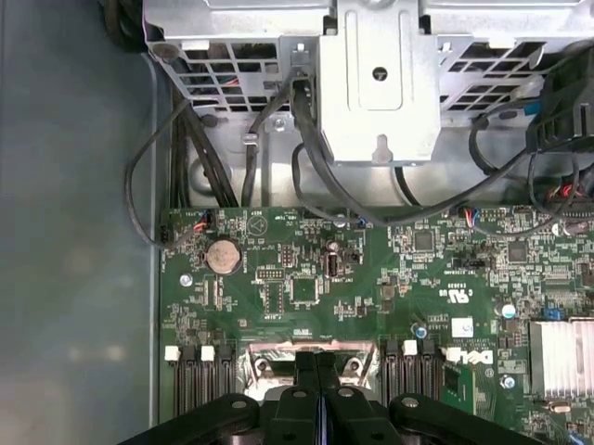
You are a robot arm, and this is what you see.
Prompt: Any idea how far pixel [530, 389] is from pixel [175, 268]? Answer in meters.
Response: 0.228 m

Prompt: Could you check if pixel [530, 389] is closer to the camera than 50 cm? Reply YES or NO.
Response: YES

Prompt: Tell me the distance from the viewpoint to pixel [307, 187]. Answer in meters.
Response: 0.242 m

